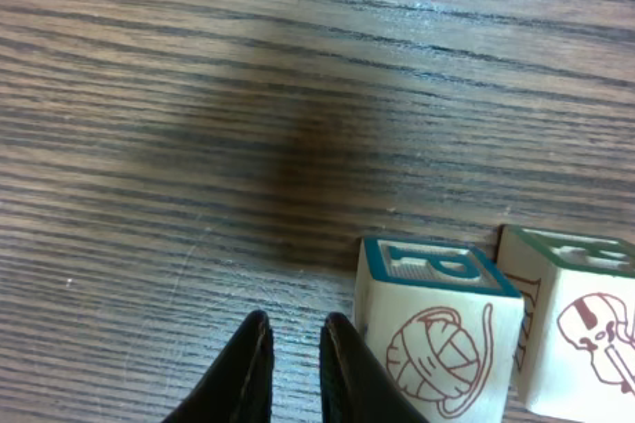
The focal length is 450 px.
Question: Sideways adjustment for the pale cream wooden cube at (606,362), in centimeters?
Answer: Around 5.9 cm right.

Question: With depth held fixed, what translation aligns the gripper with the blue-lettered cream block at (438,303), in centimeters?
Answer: I'd say 2.7 cm right and 1.4 cm up.

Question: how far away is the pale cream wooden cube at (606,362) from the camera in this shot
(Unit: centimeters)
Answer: I'd say 8.3 cm.

